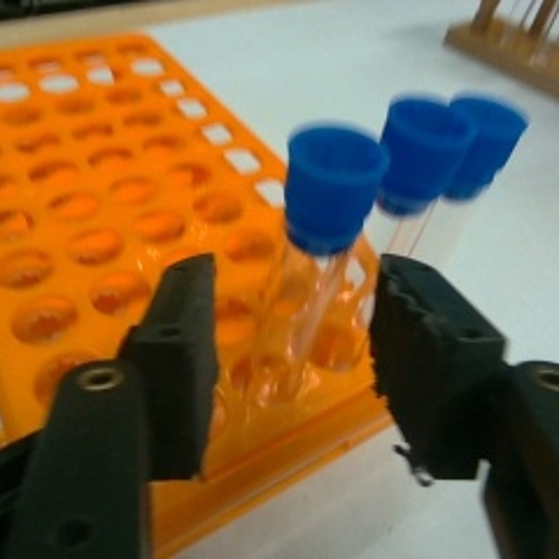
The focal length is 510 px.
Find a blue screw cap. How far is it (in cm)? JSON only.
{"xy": [501, 122], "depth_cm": 10.3}
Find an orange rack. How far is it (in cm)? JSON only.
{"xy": [103, 178], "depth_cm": 18.9}
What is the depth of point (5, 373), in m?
0.13
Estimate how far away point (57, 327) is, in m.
0.14
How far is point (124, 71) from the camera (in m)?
0.25
